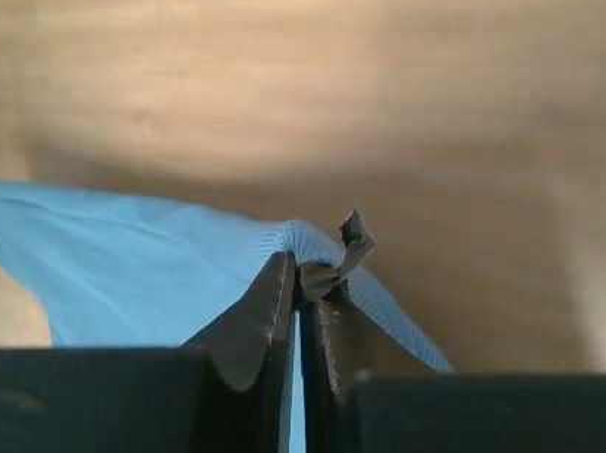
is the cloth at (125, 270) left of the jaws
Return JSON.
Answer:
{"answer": true}
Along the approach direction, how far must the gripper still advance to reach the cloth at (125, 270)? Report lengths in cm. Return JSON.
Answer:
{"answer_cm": 6.8}
